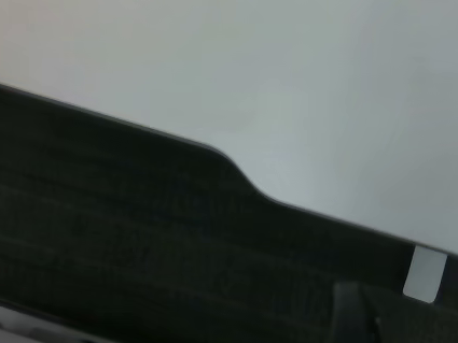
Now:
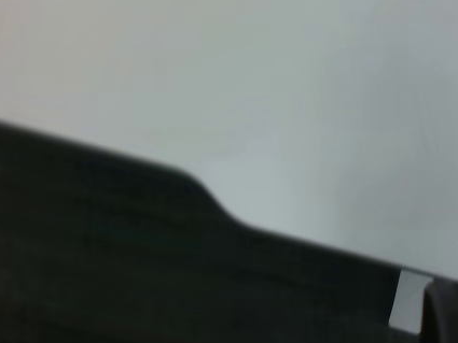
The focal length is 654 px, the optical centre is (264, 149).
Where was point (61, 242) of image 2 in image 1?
[90, 201]
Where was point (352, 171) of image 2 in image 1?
[373, 152]
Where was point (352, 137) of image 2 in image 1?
[374, 120]
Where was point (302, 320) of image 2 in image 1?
[318, 285]
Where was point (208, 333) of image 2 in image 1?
[228, 293]
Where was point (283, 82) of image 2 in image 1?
[311, 66]
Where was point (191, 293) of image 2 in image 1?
[212, 254]
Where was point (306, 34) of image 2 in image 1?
[335, 21]
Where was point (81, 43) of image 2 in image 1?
[123, 23]
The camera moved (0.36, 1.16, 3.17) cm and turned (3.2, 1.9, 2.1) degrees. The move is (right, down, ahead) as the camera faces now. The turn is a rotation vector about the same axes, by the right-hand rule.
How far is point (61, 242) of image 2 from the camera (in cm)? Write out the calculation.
Match in image 1: (90, 201)
Lens distortion: small
Corrected for the turn = (90, 201) rotated by (-3.2, -1.9, -2.1) degrees = (68, 245)
Disparity in x = 68 - 61 = 7 px, too small to triangulate
Estimated depth: about 133.9 cm
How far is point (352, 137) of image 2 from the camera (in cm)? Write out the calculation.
Match in image 1: (374, 120)
Lens distortion: small
Corrected for the turn = (374, 120) rotated by (-3.2, -1.9, -2.1) degrees = (351, 153)
Disparity in y = 153 - 137 = 16 px
Pixels from centre = 153 - 149 = 4 px
Depth = (focal length * move down - pixels from centre * move ahead) / disparity = (654 * 1.16 - 4 * 3.17) / 16 = (758.64 - 12.68) / 16 = 745.96 / 16 = 46.6 cm
